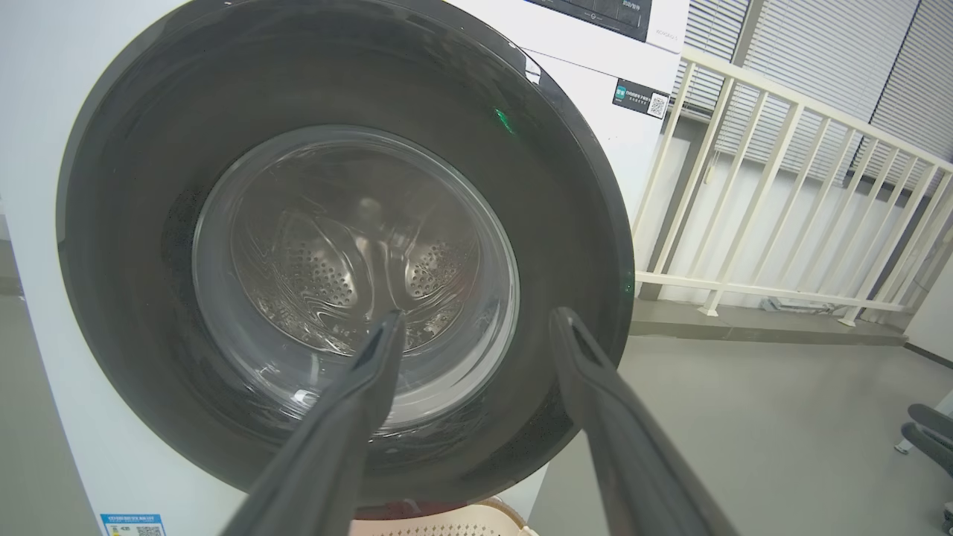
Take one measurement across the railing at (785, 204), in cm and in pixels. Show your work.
Actual size ≈ 88.7 cm
Opposite edges: (745, 293), (829, 107)
Apparent size = √((829 - 745)² + (293 - 107)²) = 204 px
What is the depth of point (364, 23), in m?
0.236
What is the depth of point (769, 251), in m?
1.718
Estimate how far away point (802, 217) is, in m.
1.764
